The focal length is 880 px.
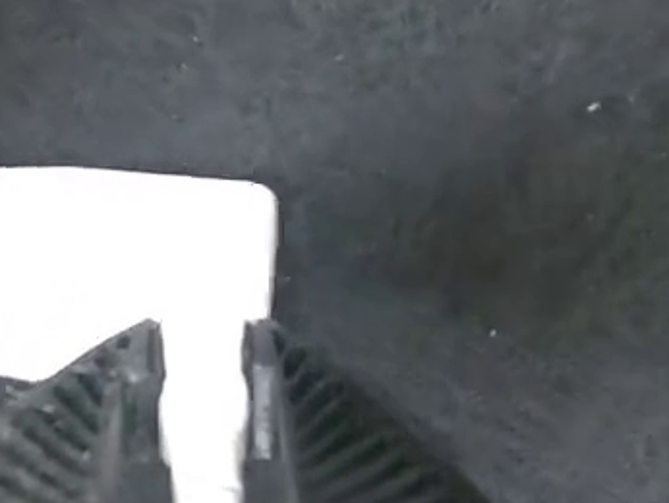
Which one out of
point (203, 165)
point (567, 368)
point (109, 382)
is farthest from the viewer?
point (567, 368)

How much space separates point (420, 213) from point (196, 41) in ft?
0.144

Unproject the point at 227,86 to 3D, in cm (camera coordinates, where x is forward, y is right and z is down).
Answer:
(12.8, -1.6, -2.4)

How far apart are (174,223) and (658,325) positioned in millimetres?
81

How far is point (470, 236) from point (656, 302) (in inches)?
1.30

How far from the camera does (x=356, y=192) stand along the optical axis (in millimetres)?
137

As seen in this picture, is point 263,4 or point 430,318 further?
point 430,318

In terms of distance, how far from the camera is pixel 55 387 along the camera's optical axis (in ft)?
0.359

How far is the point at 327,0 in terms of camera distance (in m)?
0.122

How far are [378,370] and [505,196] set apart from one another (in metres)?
0.038

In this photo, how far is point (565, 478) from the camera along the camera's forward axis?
16.7 centimetres

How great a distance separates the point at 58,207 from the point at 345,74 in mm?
48

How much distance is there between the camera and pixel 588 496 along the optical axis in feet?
0.557

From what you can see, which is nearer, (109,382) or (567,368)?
(109,382)

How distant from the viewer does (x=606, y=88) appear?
0.131 meters

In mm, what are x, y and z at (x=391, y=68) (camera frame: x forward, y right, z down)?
(128, 8, -26)

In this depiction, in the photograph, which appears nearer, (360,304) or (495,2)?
(495,2)

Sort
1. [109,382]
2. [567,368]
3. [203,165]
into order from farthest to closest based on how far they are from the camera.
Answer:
1. [567,368]
2. [203,165]
3. [109,382]

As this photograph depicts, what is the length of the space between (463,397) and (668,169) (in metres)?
0.051

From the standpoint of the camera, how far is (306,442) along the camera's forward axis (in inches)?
4.07

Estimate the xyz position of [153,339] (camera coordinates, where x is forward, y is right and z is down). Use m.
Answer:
(0.125, -0.026, 0.013)

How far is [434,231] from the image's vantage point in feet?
0.463

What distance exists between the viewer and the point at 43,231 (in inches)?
5.13
